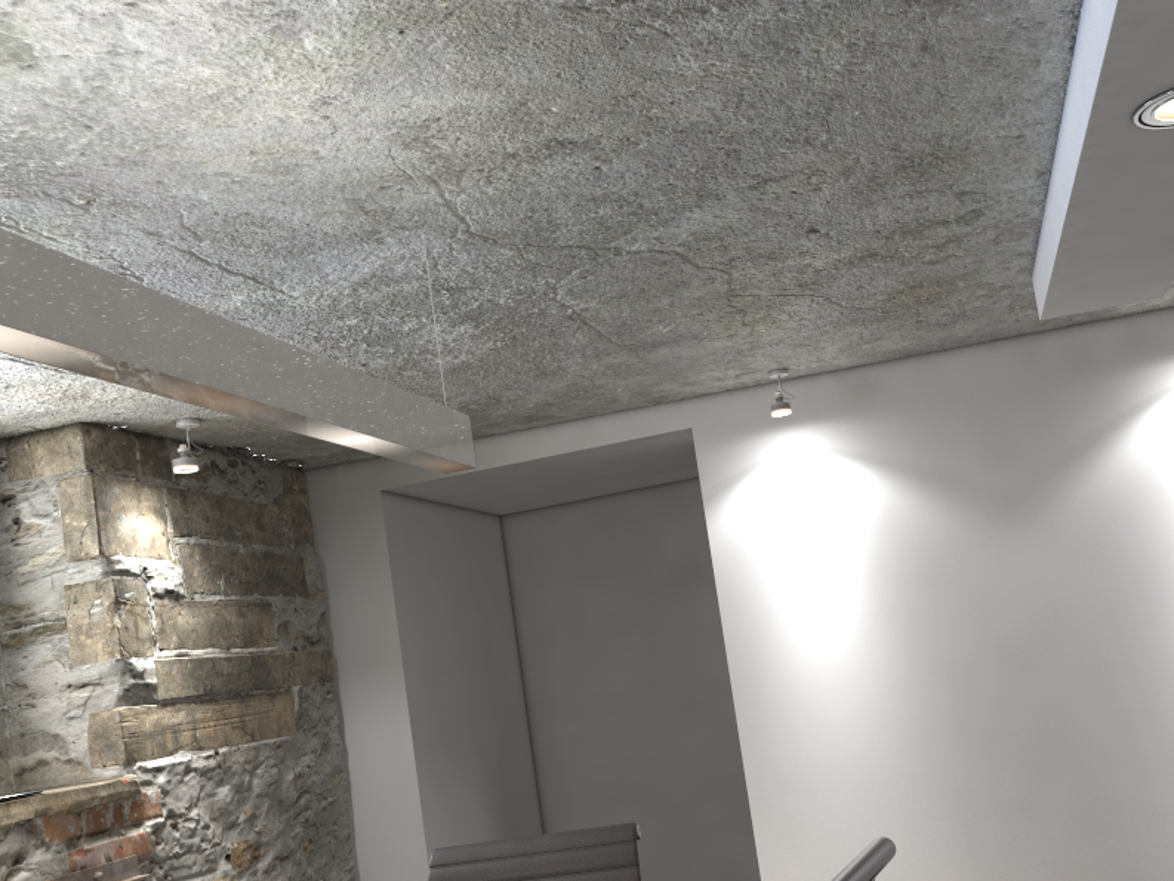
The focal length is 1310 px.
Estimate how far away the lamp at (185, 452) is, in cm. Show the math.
Opposite edges: (186, 417), (186, 475)
True span ≈ 18.3 cm
Span in the image = 475 − 417 = 58 px
Distance = focal length × true span ÷ span in the image = 1310 × 18.3 ÷ 58 = 413.3 cm
